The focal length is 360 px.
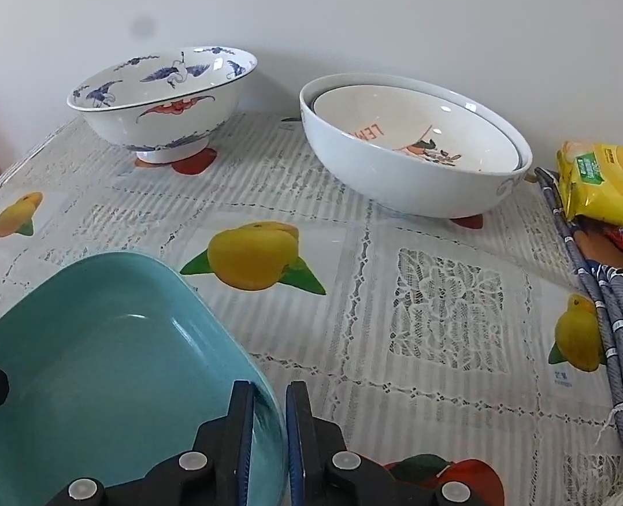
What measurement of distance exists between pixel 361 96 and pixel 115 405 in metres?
0.331

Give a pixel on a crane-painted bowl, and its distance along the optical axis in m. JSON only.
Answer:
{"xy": [164, 99], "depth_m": 0.228}

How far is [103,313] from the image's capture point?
14.0cm

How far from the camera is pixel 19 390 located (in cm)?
11.2

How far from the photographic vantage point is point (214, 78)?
351 mm

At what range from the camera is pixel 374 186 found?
0.239 m

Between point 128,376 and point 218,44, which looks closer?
point 128,376

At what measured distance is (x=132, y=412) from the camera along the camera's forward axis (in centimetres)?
11.8

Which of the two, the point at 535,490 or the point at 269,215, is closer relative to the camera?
the point at 535,490

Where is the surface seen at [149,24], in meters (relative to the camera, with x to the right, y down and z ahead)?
(-0.183, -0.290, 0.339)

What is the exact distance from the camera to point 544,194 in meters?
0.339

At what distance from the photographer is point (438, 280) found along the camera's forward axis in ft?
0.735

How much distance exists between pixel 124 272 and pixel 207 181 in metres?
0.164

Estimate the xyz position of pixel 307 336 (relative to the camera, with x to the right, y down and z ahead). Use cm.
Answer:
(-0.2, 4.6, 19.2)

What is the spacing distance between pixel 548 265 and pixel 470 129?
14.8 centimetres

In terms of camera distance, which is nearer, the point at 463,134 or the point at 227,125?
the point at 463,134

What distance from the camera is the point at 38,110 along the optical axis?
421mm

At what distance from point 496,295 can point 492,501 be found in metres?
0.134
